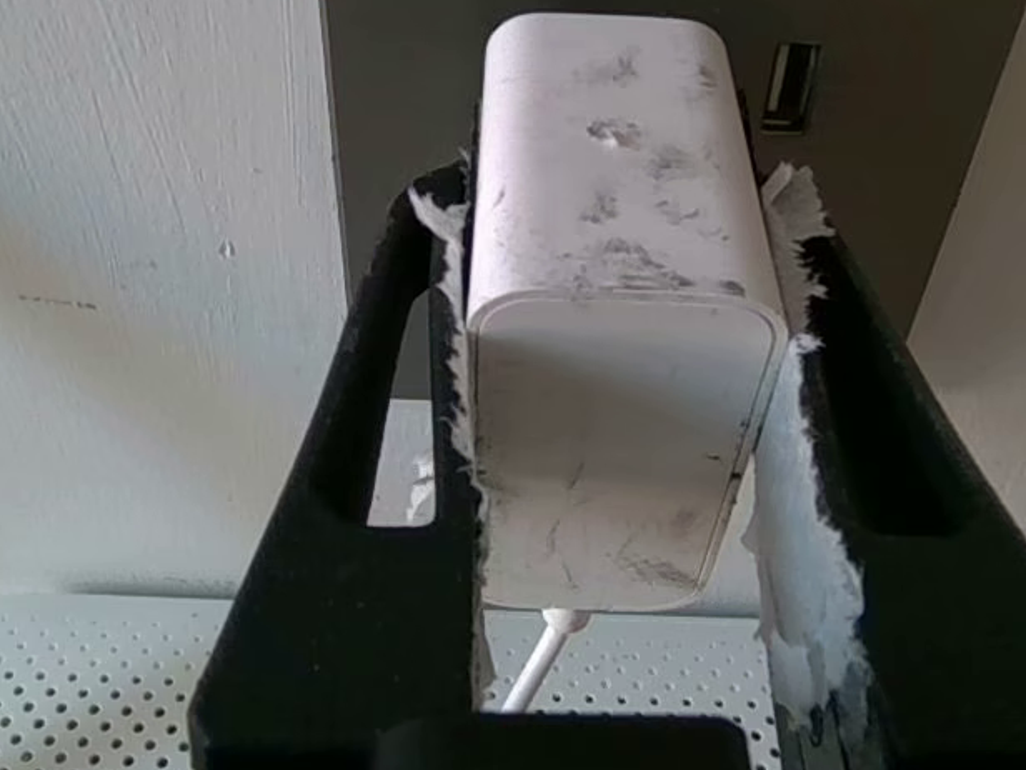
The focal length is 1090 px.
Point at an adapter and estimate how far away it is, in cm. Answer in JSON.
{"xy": [615, 302], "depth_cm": 9.7}
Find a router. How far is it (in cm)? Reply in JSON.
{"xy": [24, 704], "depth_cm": 21.4}
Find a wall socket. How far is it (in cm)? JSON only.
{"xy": [906, 70], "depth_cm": 14.8}
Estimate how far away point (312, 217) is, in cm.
17.4
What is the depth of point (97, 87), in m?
0.161
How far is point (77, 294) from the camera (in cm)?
18.5
